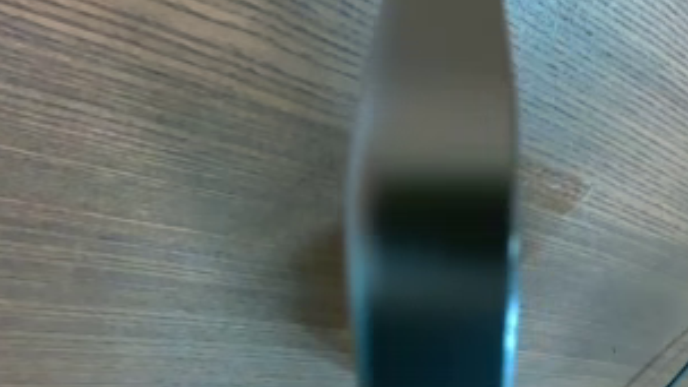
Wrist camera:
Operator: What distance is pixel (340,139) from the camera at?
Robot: 20.8 centimetres
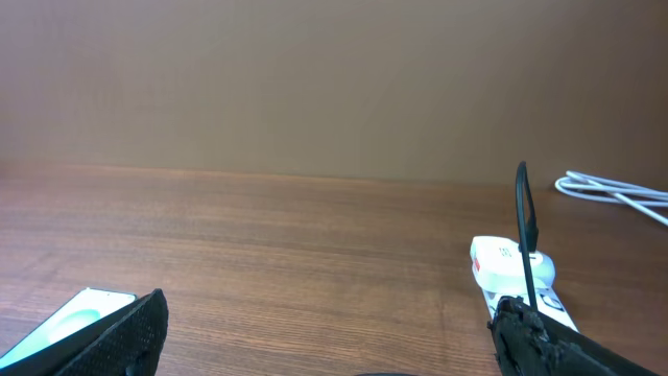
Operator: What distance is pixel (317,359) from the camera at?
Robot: 29.1 centimetres
